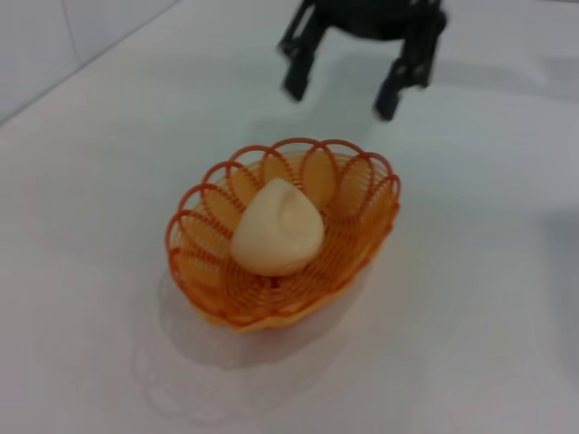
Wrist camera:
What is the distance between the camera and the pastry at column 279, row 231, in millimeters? 327 millimeters
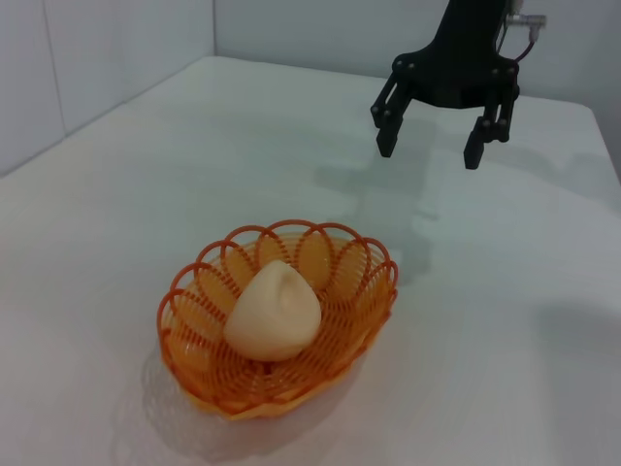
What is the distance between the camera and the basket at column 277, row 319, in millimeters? 341 millimeters
